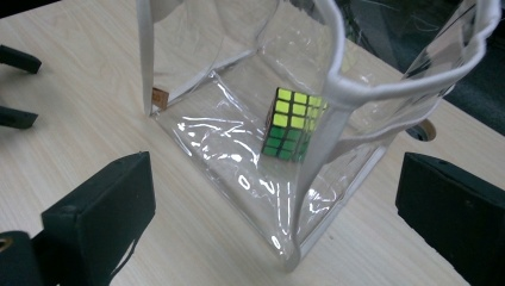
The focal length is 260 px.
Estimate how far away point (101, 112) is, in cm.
32.4
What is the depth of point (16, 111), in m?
0.277
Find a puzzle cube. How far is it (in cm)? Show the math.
Location: (297, 109)
Edges: (284, 159), (301, 93)
Size in pixels = √((301 − 284)² + (159 − 93)²) = 68 px
Physical size ≈ 7.8 cm
Depth = focal length × physical size ÷ size in pixels = 260 × 7.8 ÷ 68 = 29.8 cm
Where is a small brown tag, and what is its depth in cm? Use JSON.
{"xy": [160, 95], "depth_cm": 29.1}
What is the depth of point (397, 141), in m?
0.346
